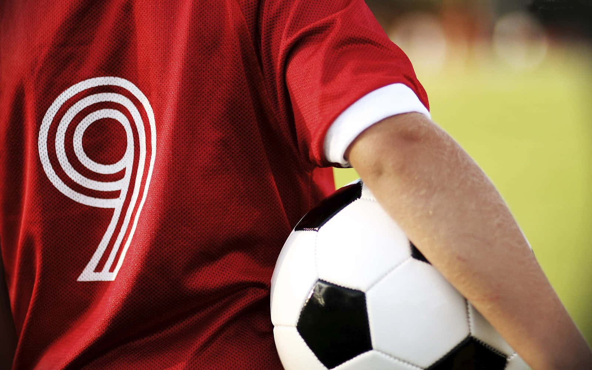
distance from the stitched seam on ball located at (387, 273) to the white sleeve cuff located at (368, 118)?
=> 5.7 in.
What's the distance to the stitched seam on ball located at (387, 273) from the camera position?
=> 21.8 in.
Give an estimate of the distance between the black pentagon panel on ball located at (330, 207) and point (211, 2).
=> 8.2 in.
What depth does the camera see the black pentagon panel on ball located at (330, 207) at?
=> 23.8 in.
how far away is the white sleeve cuff located at (368, 118) from the camera in this shot
=> 18.9 in.
I want to know how far point (211, 2) is from the camera.
=> 21.2 in.
What distance is point (378, 48) from the camera at?
=> 19.7 in.
